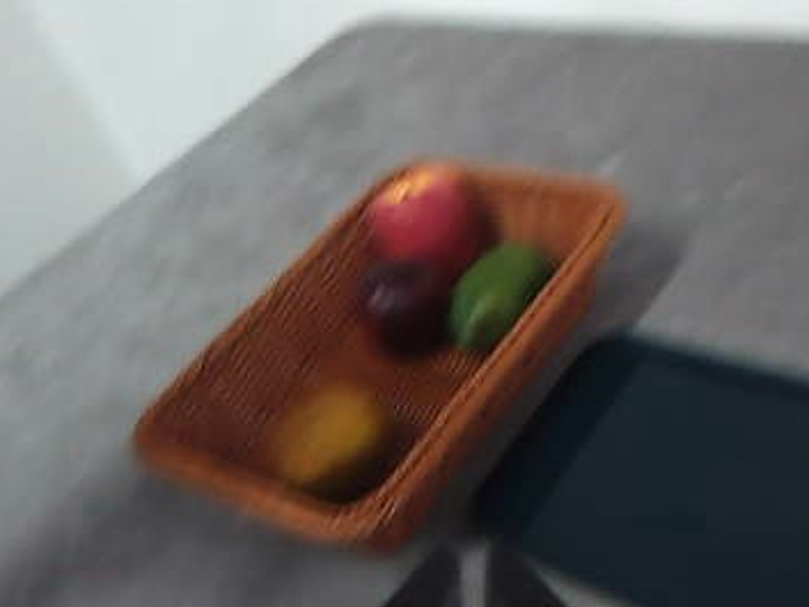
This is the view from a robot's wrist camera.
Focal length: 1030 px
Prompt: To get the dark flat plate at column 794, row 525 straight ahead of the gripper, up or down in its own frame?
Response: In the gripper frame, pointing straight at the dark flat plate at column 794, row 525 requires the gripper to move down.

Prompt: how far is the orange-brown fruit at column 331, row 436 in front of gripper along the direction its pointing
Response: Roughly 387 millimeters ahead of the tips.

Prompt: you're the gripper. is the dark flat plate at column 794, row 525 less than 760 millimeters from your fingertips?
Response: Yes.

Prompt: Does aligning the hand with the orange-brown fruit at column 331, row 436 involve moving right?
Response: No.

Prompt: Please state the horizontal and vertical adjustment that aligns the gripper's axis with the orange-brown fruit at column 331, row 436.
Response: It's 73 millimeters to the left and 179 millimeters down in the gripper's frame.

